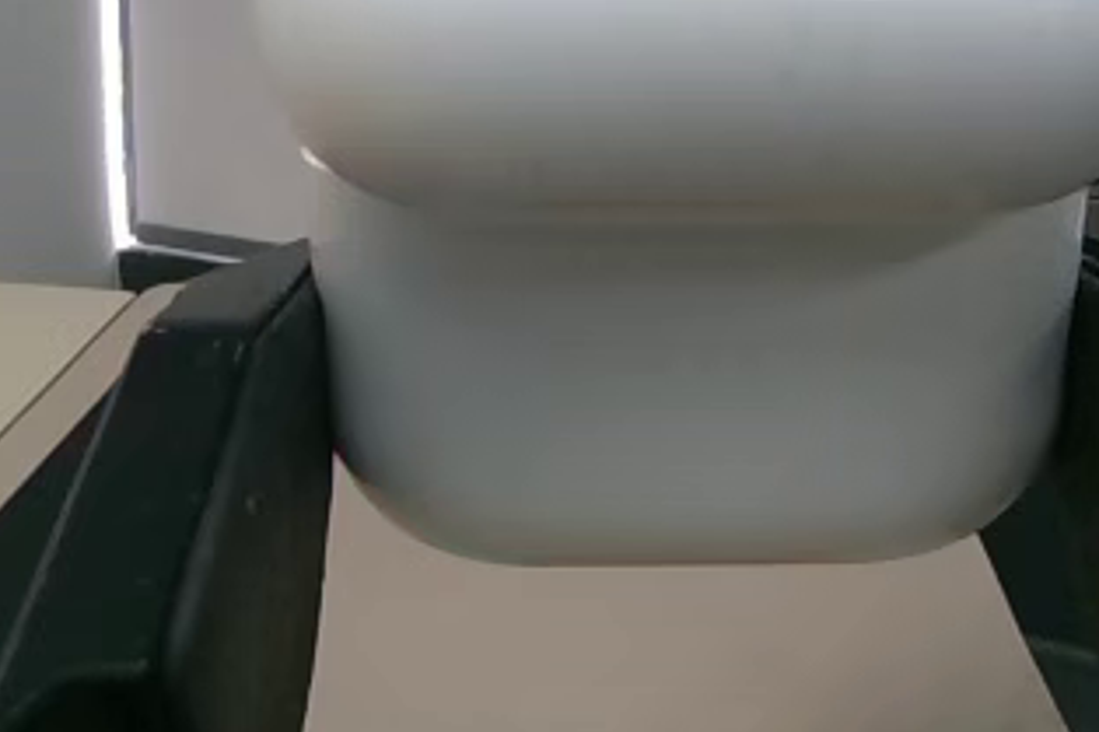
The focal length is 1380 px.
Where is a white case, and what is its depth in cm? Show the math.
Pixel: (726, 211)
Opposite edges: (319, 202), (1085, 192)
Apparent size = √((1085 - 319)² + (202 - 192)²) = 766 px
True size ≈ 4.6 cm
Distance = focal length · true size / apparent size = 1380 · 4.6 / 766 = 8.3 cm
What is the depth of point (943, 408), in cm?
8.8
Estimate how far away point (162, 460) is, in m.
0.070
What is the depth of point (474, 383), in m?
0.089
